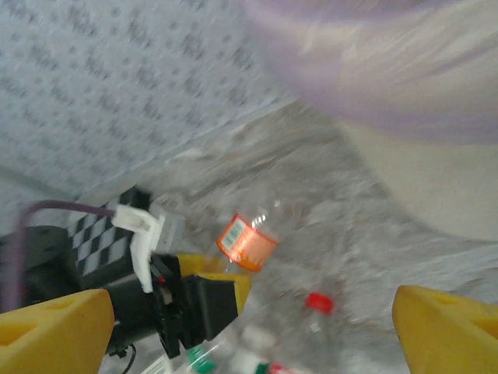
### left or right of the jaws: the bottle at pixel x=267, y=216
Right!

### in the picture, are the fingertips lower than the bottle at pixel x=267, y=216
Yes.

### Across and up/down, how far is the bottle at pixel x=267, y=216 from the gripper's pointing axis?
27 mm right; 172 mm down.

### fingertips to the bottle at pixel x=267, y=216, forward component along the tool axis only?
About 342 mm.

